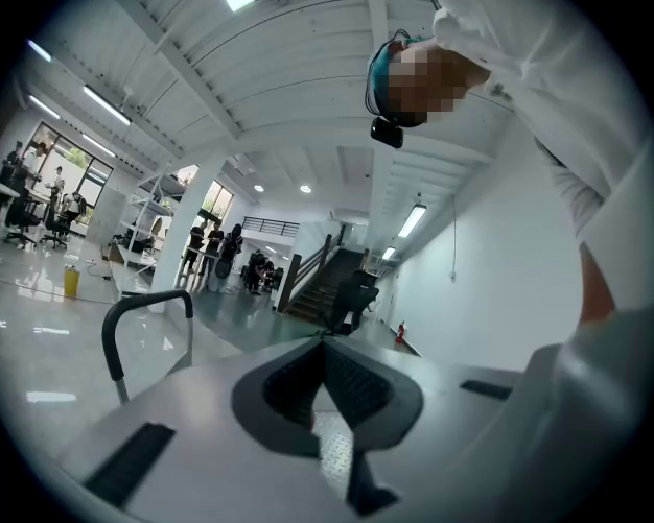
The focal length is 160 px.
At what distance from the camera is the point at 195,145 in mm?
1942

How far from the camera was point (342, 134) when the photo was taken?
137.6 cm

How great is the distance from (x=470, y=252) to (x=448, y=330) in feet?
3.16

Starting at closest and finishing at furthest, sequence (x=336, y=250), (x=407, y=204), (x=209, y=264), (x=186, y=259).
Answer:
(x=407, y=204) < (x=186, y=259) < (x=209, y=264) < (x=336, y=250)

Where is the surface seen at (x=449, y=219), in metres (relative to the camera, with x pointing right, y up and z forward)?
(1.917, 0.651, 2.065)

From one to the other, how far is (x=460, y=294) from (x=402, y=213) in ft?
6.33

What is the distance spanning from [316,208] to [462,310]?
4.78 meters

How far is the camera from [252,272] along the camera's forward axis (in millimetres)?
4106

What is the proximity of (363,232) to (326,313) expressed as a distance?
359.8 cm

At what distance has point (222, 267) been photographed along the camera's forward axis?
276.0 centimetres

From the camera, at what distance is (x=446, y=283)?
188.8 cm

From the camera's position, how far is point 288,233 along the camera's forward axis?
5168 millimetres

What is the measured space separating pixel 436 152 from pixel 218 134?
3018 millimetres

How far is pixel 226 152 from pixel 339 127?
1787 mm

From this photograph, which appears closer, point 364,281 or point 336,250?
point 364,281

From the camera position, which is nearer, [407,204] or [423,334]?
[423,334]

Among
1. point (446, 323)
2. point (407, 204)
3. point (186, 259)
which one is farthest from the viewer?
point (186, 259)

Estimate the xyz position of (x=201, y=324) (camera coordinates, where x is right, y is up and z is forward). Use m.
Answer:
(-1.307, -0.656, 1.320)

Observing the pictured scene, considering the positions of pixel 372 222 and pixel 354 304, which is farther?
pixel 372 222

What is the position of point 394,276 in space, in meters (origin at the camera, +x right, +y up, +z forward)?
(2.124, -0.463, 4.746)

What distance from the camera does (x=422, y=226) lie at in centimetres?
310.9

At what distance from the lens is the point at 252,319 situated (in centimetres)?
203.4

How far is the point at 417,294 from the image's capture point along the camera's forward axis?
2.89m
